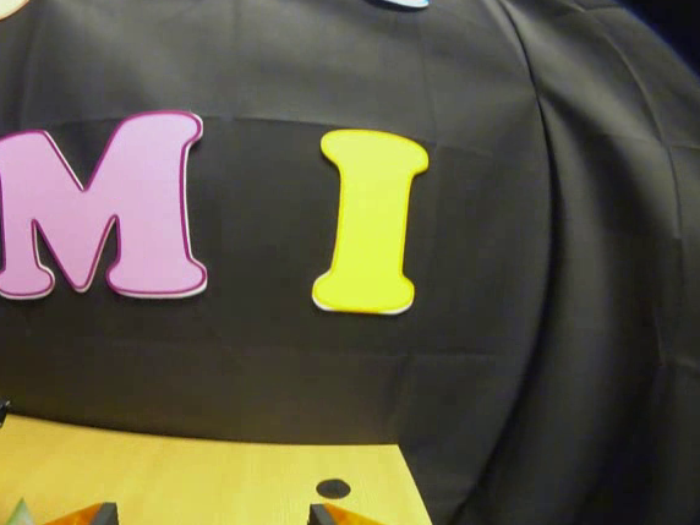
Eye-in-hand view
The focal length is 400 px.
For this photo, is point (491, 173) or point (209, 124) closer to the camera?

Point (209, 124).

the desk at (178, 499) further than 10 inches from cam

Yes.

Looking at this photo, what's the depth of point (91, 207)?

Approximately 19.0 inches.

what is distance of point (105, 345) to the camera

Approximately 20.4 inches.

Along the viewing direction, how far away is point (388, 408)?

Approximately 25.9 inches.

Depth of point (357, 479) from the viewer?

Approximately 22.5 inches.

